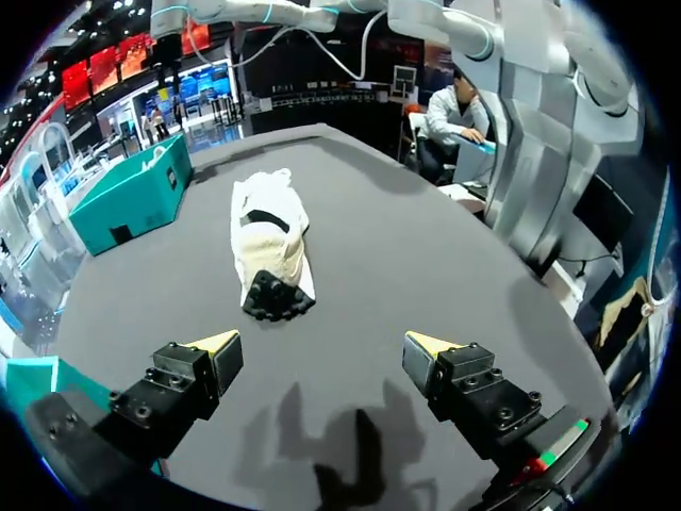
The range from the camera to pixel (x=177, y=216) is 16.8 inches.
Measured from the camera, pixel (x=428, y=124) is 52.5 inches away.
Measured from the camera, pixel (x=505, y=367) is 7.3 inches away.
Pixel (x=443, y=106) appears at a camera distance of 45.8 inches.
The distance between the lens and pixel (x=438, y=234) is 14.2 inches.
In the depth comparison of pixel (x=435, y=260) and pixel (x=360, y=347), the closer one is pixel (x=360, y=347).
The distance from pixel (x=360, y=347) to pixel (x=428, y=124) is 65.4 inches.
